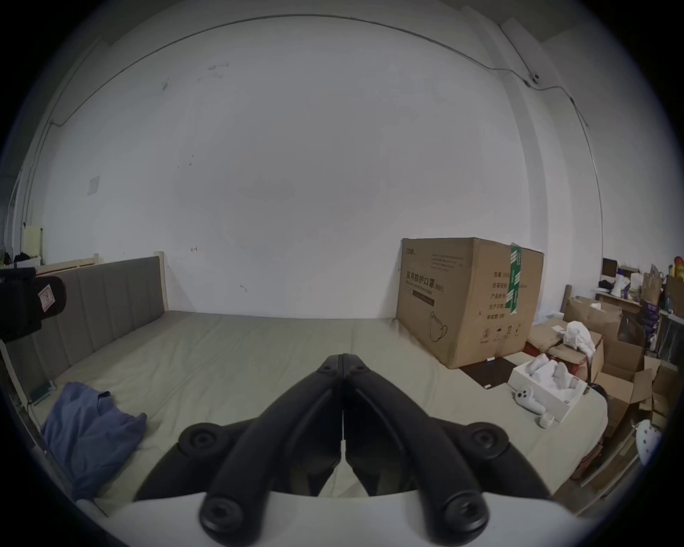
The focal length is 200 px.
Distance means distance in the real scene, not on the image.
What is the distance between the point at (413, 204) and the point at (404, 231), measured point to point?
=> About 0.185 meters apart.
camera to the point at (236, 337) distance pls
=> Looks like 0.813 meters.
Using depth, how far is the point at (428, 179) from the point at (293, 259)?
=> About 0.974 meters.
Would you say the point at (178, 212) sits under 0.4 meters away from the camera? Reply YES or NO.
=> NO.
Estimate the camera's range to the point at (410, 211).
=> It's about 1.149 meters away.
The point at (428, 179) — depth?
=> Close to 1.124 meters.
